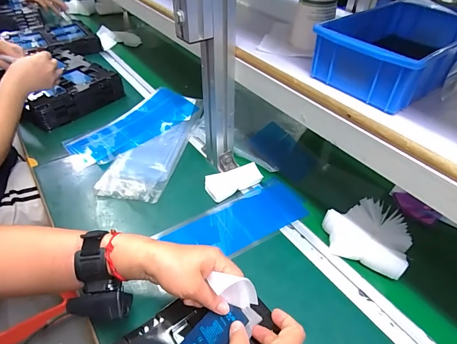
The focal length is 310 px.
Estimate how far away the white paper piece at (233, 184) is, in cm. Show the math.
Edges: (206, 191), (257, 167)
True size ≈ 10.3 cm
Size in the image = sqrt((257 - 206)^2 + (191 - 167)^2) = 56 px
Distance = focal length * true size / size in the image = 310 * 10.3 / 56 = 57.0 cm
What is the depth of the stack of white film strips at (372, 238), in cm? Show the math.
Edges: (326, 212), (410, 246)
True size ≈ 13.8 cm
Size in the image = sqrt((410 - 326)^2 + (246 - 212)^2) = 91 px
Distance = focal length * true size / size in the image = 310 * 13.8 / 91 = 47.0 cm
